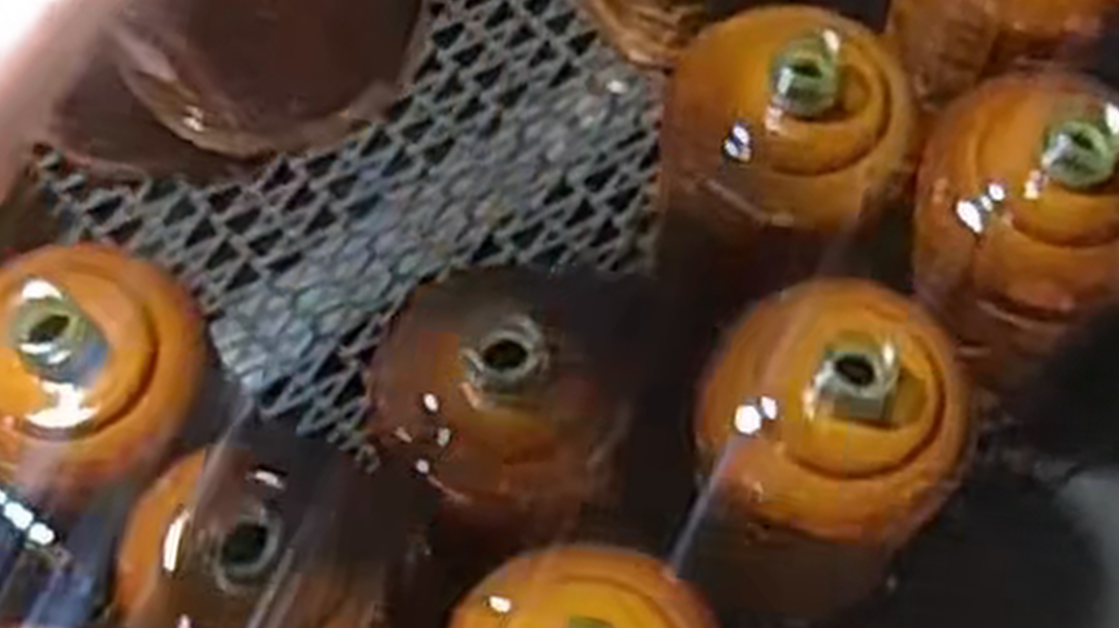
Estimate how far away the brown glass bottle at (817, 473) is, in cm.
60.2
